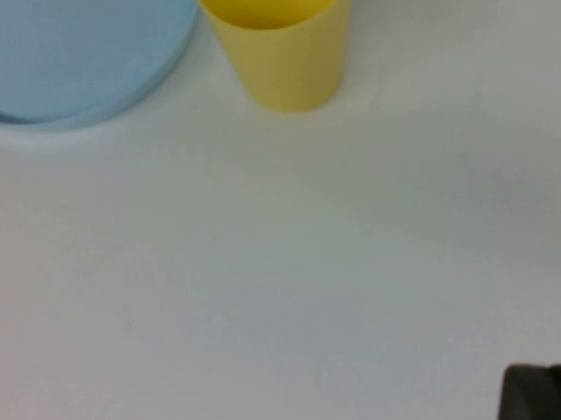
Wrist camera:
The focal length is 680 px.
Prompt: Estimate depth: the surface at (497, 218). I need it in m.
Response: Close to 0.354 metres.

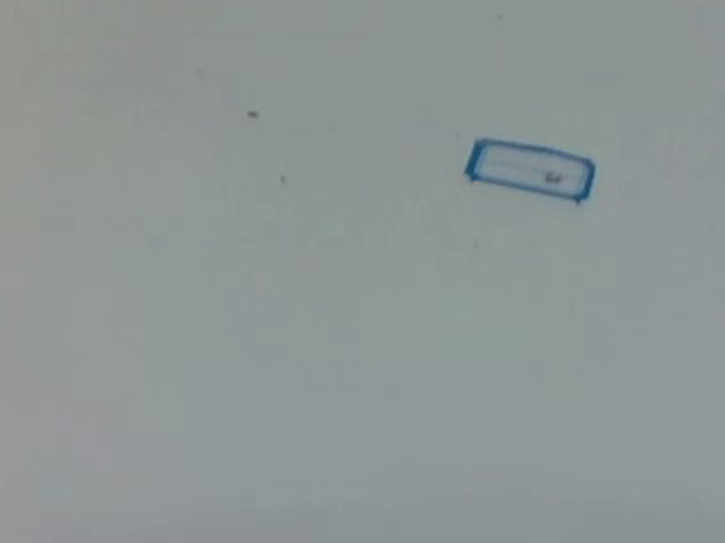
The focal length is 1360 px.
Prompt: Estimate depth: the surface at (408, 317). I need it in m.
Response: Close to 0.355 metres.

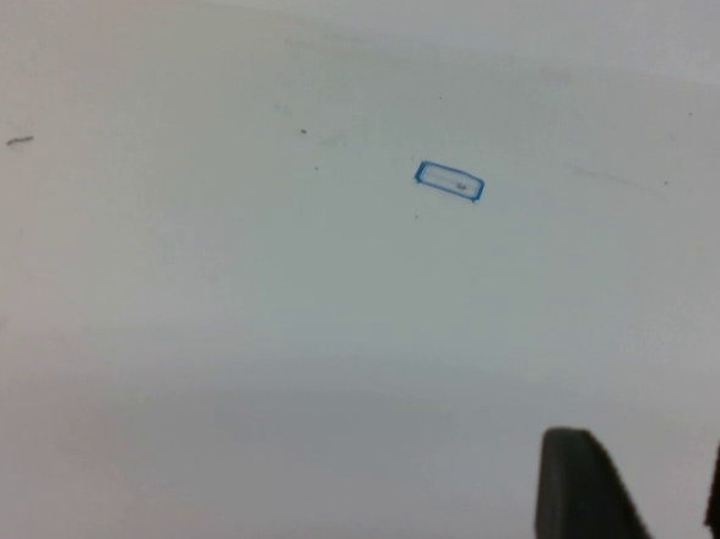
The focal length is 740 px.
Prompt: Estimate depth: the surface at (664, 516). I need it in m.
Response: Close to 0.275 metres.

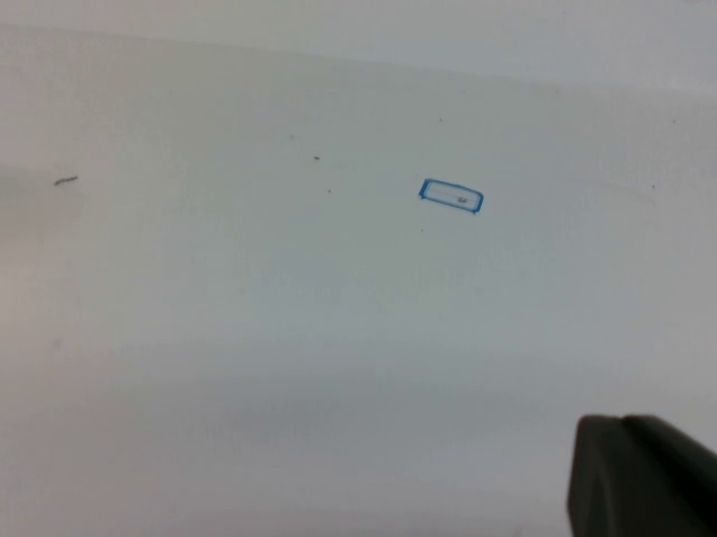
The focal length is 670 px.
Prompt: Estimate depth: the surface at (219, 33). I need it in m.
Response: Close to 0.508 metres.

